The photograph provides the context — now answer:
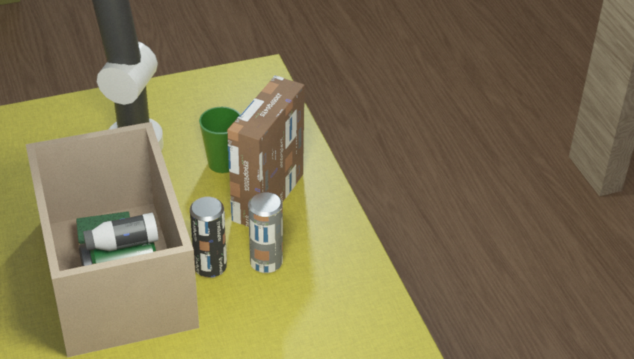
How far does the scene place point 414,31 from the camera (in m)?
3.701

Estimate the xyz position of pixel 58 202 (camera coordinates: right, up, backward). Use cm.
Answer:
(-42.4, -3.7, -186.9)

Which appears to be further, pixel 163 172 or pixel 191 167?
pixel 191 167

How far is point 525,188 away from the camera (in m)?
3.148

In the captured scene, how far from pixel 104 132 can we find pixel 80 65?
1.779 meters

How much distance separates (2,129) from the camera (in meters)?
2.077

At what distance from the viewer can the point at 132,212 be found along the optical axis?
6.294ft

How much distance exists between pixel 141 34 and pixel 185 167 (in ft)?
5.695

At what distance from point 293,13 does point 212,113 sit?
183.8 cm

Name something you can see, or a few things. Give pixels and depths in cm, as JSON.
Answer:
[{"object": "box", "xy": [267, 146], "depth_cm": 180.1}, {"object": "cup", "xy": [217, 136], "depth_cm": 193.1}]

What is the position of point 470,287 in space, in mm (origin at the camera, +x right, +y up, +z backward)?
(387, -272, -2868)

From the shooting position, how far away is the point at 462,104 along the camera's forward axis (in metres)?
3.420

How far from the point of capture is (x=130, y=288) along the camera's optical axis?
1636 mm

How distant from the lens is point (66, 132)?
2075 millimetres

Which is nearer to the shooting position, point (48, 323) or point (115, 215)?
point (48, 323)

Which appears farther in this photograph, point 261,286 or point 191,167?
point 191,167

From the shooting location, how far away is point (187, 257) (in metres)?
1.630

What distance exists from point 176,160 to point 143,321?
414 mm
